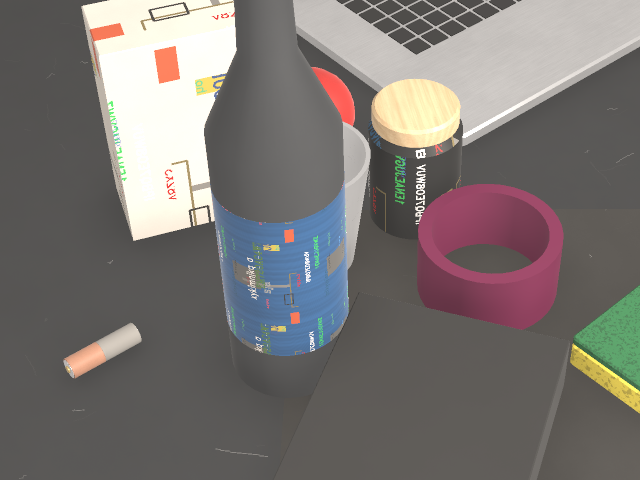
Find the depth of the jar @ (412, 152).
Answer: The jar @ (412, 152) sits about 0.853 meters away.
How far is the box @ (160, 102) from me, looking through this camera?
Answer: I'd estimate 0.849 meters.
Please estimate how far the box @ (160, 102) lies from the battery @ (102, 350).
Answer: That's roughly 0.164 meters.
Which one's further back, the point at (405, 37) or the point at (587, 337)?
Answer: The point at (405, 37) is more distant.
The jar @ (412, 152) to the point at (405, 37), how far?
Answer: About 0.238 meters apart.
Which lies at the greater depth: the point at (381, 64) or the point at (461, 339)?
Answer: I'd go with the point at (381, 64).
